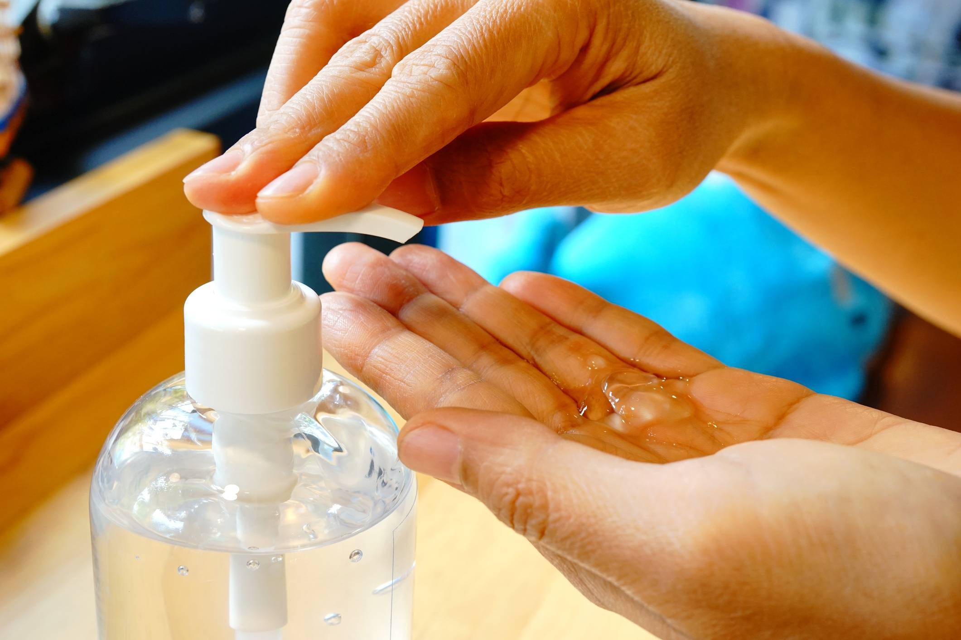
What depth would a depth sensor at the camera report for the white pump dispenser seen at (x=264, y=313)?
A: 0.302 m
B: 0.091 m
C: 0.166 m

A

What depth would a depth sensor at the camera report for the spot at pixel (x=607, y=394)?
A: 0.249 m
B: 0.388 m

B

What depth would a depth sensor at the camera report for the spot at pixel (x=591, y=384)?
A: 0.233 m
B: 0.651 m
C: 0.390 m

C

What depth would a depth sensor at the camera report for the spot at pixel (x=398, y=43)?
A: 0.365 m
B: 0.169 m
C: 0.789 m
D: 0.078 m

A

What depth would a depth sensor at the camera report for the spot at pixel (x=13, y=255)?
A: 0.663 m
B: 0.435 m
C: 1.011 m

B

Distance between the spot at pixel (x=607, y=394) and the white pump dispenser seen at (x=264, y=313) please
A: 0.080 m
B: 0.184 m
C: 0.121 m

C

